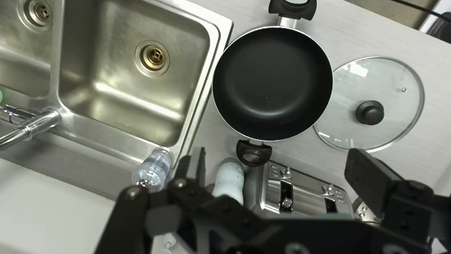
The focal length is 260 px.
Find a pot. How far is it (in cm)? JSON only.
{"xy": [271, 85], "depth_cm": 64.5}
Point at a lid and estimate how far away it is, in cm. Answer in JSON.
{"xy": [390, 116], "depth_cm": 63.4}
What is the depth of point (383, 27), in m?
0.548
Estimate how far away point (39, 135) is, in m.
0.836
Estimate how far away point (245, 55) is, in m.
0.622
